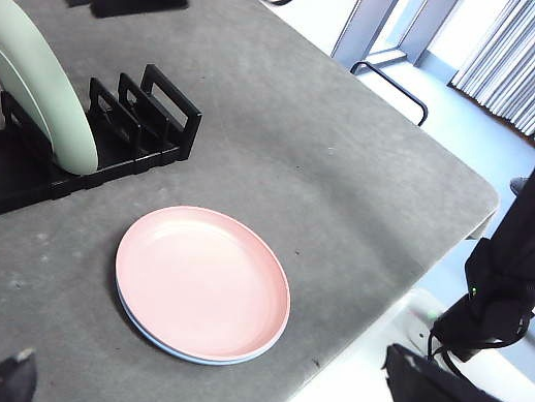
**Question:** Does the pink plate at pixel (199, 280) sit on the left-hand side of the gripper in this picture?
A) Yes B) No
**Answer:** A) Yes

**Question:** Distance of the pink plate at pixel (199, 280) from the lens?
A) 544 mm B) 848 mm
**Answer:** A) 544 mm

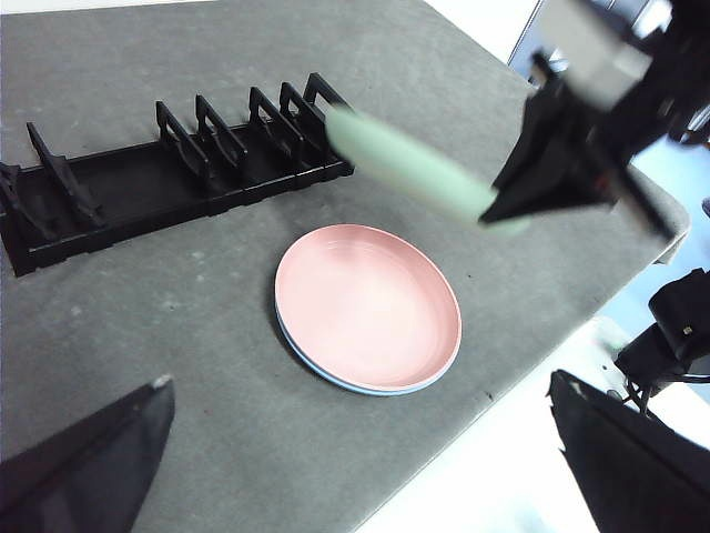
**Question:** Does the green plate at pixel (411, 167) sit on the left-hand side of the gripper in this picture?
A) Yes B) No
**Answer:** B) No

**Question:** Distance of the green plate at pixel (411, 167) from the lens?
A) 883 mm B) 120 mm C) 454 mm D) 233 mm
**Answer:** C) 454 mm

